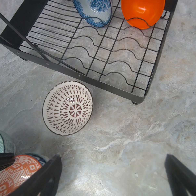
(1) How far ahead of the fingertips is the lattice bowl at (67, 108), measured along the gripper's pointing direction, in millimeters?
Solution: 184
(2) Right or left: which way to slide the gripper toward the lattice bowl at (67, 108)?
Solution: left
